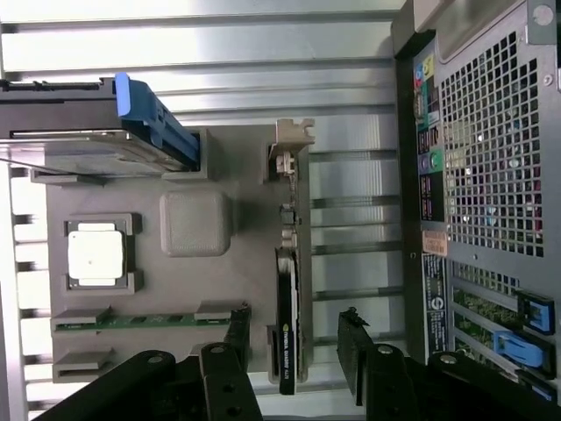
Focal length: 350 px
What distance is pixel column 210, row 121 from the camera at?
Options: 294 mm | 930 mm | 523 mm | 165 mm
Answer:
294 mm
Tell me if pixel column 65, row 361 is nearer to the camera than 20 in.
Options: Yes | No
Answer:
Yes
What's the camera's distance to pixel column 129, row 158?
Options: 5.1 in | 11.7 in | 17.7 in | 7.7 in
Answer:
7.7 in
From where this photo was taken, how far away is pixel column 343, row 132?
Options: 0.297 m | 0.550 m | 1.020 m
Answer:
0.297 m
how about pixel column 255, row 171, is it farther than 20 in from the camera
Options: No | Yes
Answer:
No
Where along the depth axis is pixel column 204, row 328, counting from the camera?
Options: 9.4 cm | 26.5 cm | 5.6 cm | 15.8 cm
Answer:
26.5 cm
